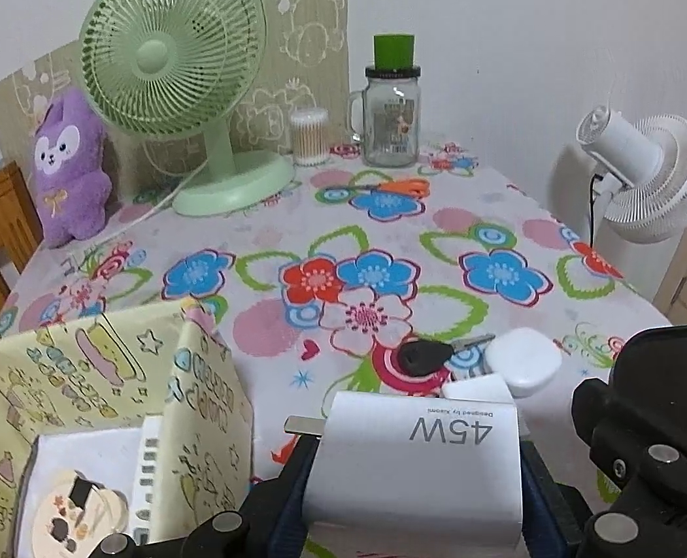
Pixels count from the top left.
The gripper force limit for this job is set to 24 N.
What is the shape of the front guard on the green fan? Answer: The front guard of the green fan is round.
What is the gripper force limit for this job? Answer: 24 N
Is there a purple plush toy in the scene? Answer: Yes, a purple plush toy is present.
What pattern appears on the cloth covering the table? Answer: The cloth has a colorful floral pattern.
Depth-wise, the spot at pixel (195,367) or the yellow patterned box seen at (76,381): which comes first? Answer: The spot at pixel (195,367)
